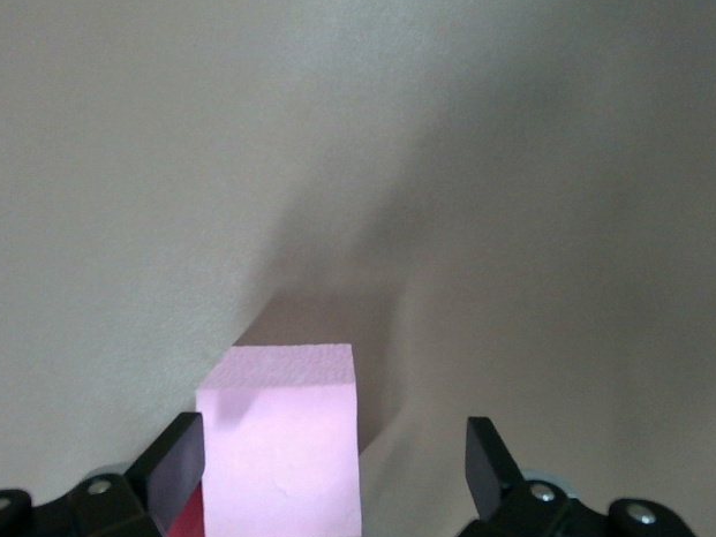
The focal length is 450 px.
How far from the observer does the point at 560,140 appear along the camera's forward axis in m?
0.218

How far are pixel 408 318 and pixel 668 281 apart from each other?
137mm

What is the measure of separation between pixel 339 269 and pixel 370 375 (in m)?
0.057

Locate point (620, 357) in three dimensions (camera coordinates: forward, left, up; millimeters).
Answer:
(233, -139, -47)

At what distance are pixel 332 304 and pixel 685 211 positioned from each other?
186mm

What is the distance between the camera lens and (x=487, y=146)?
21.6 cm

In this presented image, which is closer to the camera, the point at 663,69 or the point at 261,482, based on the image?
the point at 261,482

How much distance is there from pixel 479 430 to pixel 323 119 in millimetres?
151

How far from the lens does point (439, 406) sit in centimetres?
23.1

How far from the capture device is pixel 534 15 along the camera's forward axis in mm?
210

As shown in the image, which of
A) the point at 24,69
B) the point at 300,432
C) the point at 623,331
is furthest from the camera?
the point at 623,331

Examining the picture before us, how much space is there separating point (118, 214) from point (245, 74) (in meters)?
0.089

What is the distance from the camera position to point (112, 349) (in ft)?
0.721

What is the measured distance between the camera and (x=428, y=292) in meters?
0.224

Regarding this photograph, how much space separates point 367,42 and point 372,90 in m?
0.022

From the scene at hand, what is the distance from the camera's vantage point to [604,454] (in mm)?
239

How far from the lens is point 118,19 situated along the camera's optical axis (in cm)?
20.2

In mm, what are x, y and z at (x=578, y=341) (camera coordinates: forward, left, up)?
(230, -115, -38)

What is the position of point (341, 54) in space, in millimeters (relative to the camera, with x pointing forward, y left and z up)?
(208, 8, 100)

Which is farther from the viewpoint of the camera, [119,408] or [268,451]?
[119,408]

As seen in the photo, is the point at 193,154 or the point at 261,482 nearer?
the point at 261,482

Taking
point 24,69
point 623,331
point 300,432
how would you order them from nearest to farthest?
1. point 300,432
2. point 24,69
3. point 623,331

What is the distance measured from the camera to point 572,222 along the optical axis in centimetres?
22.3
